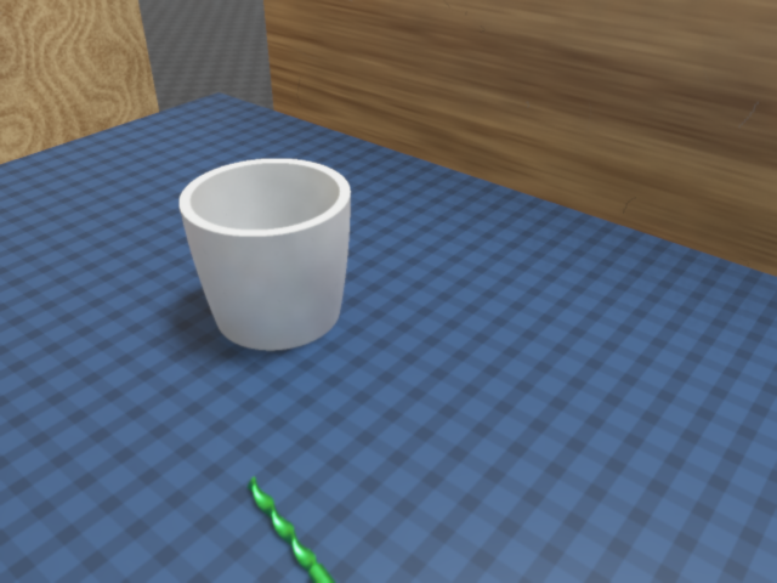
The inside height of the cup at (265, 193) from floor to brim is 4.6 cm.
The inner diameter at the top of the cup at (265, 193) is 5.2 cm.
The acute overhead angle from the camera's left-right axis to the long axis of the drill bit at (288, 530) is 54 degrees.
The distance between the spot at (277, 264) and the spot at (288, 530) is 8.4 cm.
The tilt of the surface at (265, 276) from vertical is 5 degrees.
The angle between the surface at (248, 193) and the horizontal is 87 degrees.
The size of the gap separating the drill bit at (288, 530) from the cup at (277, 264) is 6.0 cm.
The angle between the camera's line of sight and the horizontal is 35 degrees.
